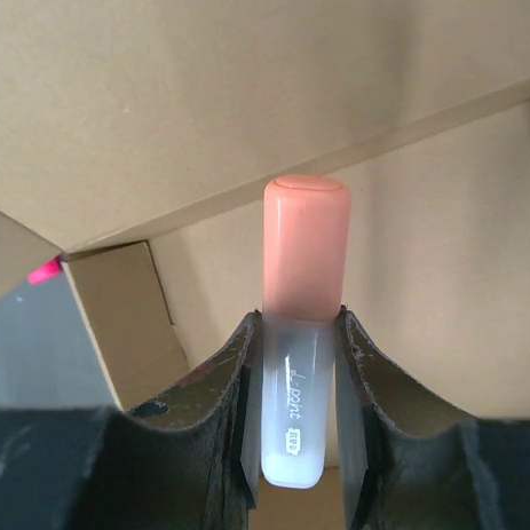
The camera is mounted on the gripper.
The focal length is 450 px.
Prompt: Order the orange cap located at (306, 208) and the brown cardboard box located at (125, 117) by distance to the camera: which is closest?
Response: The orange cap is nearer the lens.

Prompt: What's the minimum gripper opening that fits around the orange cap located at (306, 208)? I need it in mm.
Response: Probably around 23mm.

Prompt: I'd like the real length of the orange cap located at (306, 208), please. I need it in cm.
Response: I'd guess 4.1cm.

